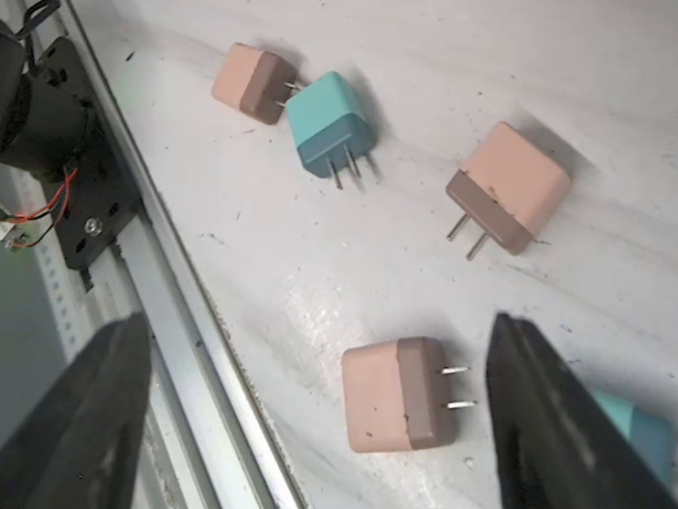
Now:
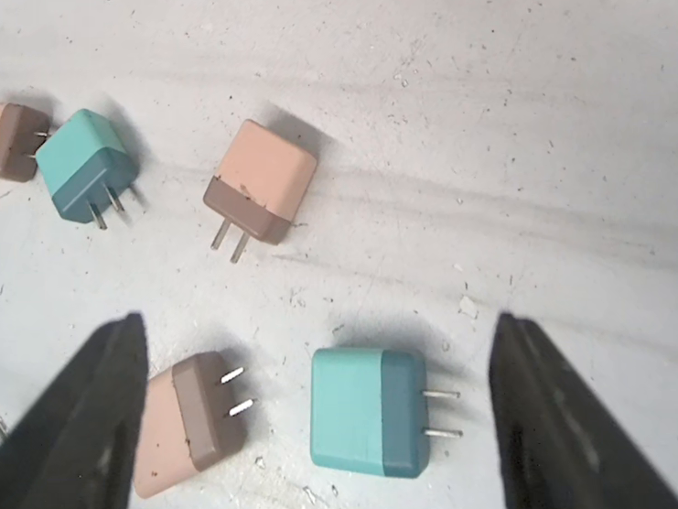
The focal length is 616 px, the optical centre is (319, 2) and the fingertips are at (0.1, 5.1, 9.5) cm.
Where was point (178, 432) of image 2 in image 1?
[397, 405]
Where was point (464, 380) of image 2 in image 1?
out of view
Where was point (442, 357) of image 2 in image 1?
out of view
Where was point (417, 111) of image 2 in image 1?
out of view
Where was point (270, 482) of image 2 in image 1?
[477, 486]
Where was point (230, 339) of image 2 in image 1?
[452, 332]
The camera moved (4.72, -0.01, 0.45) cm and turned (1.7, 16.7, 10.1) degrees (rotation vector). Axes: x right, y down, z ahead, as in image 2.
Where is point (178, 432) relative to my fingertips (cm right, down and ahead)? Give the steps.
In image 1: (397, 405)
Lens distortion: small
With the camera's turn undone = (397, 405) rotated by (-1.7, -16.7, -10.1) degrees = (289, 423)
Shift in x = 289 - 178 = 111 px
Pixels from centre = 289 - 319 = -30 px
Depth = (focal length * move right - pixels from centre * move ahead) / shift = (616 * 4.72 - (-30) * 0.45) / 111 = (2907.52 - (-13.5)) / 111 = 2921.02 / 111 = 26.3 cm
Right of the camera: about -6.0 cm
Down from the camera: about 17.1 cm
Offset = (right, down, depth) - fingertips = (-6.0, 17.1, 26.3) - (0.1, 5.1, 9.5) = (-6.1, 12.0, 16.8) cm
Would the fingertips close on that exact spot? no
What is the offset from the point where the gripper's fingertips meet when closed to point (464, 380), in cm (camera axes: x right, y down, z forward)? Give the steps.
In image 1: out of view, so can't triangulate
Depth: about 26.7 cm
Right of the camera: about 6.3 cm
Down from the camera: about 15.3 cm
Offset = (right, down, depth) - fingertips = (6.3, 15.3, 26.7) - (0.1, 5.1, 9.5) = (6.2, 10.2, 17.2) cm
Would the fingertips close on that exact spot? no
